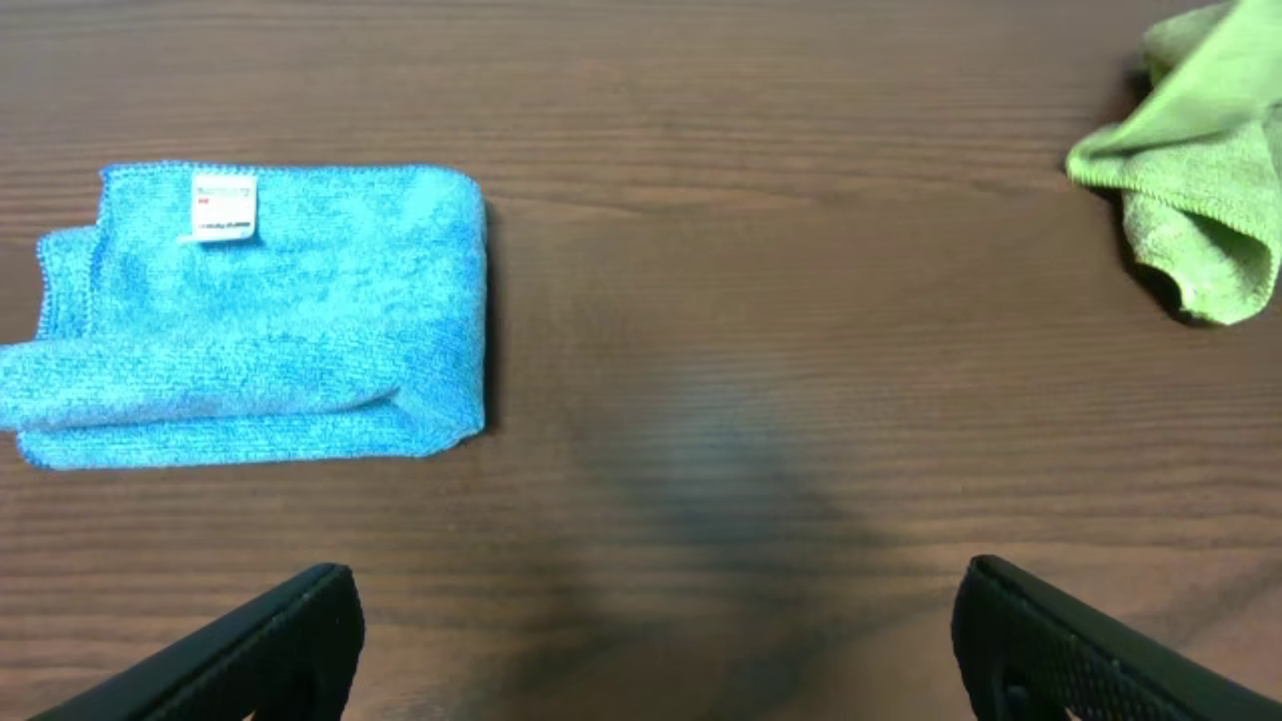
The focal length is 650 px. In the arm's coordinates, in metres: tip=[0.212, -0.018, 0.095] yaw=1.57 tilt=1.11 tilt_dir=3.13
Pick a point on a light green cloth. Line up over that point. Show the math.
Light green cloth: pixel (1190, 157)
Going straight down, the gripper lands at: (629, 715)
Error right in the image ≈ 0.252 m
Error up in the image ≈ 0.226 m
Image right, in the arm's axes = (cos(yaw), sin(yaw)) = (cos(1.57), sin(1.57)) = (0.001, 1.000)
Image up, in the arm's axes = (-sin(yaw), cos(yaw)) = (-1.000, 0.001)
Move = error right * image right + error up * image up = 0.252 * (0.001, 1.000) + 0.226 * (-1.000, 0.001) = (-0.226, 0.252) m
Goal = tip + move = (0.212, -0.018) + (-0.226, 0.252) = (-0.014, 0.234) m
Distance to move = sqrt((-0.226)^2 + 0.252^2) = 0.338 m
Lined up before moving (within 0.02 m)? 0.338 >= 0.02, so no
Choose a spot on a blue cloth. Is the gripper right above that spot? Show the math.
Blue cloth: pixel (283, 347)
Going straight down, the gripper lands at: (629, 715)
Error right in the image ≈ -0.117 m
Error up in the image ≈ 0.099 m
Image right, in the arm's axes = (cos(yaw), sin(yaw)) = (cos(1.57), sin(1.57)) = (0.001, 1.000)
Image up, in the arm's axes = (-sin(yaw), cos(yaw)) = (-1.000, 0.001)
Move = error right * image right + error up * image up = -0.117 * (0.001, 1.000) + 0.099 * (-1.000, 0.001) = (-0.099, -0.117) m
Goal = tip + move = (0.212, -0.018) + (-0.099, -0.117) = (0.113, -0.135) m
Distance to move = sqrt((-0.099)^2 + (-0.117)^2) = 0.153 m
Lined up (within 0.02 m)? 0.153 >= 0.02, so no
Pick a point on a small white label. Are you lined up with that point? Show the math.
Small white label: pixel (225, 193)
Going straight down, the gripper lands at: (629, 715)
Error right in the image ≈ -0.160 m
Error up in the image ≈ 0.168 m
Image right, in the arm's axes = (cos(yaw), sin(yaw)) = (cos(1.57), sin(1.57)) = (0.001, 1.000)
Image up, in the arm's axes = (-sin(yaw), cos(yaw)) = (-1.000, 0.001)
Move = error right * image right + error up * image up = -0.160 * (0.001, 1.000) + 0.168 * (-1.000, 0.001) = (-0.168, -0.160) m
Goal = tip + move = (0.212, -0.018) + (-0.168, -0.160) = (0.044, -0.178) m
Distance to move = sqrt((-0.168)^2 + (-0.160)^2) = 0.232 m
Lined up (within 0.02 m)? 0.232 >= 0.02, so no
